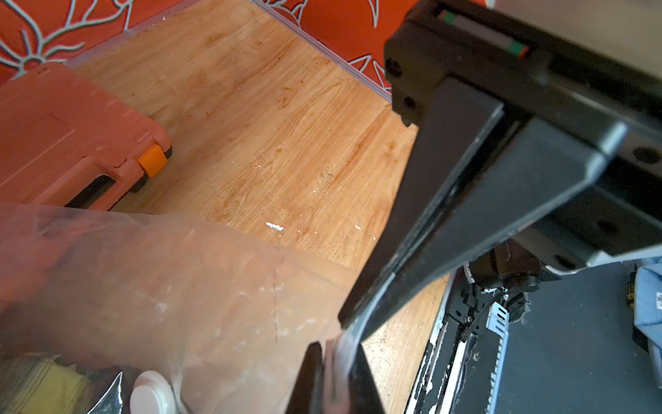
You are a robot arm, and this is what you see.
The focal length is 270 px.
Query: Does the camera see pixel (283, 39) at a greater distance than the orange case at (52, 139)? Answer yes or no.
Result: yes
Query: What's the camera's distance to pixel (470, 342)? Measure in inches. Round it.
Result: 17in
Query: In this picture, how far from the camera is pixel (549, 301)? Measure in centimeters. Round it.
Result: 51cm
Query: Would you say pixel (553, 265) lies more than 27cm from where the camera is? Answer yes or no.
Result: no
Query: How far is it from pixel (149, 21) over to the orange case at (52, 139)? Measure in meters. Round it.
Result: 0.31m
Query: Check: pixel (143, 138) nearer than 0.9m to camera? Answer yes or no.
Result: yes
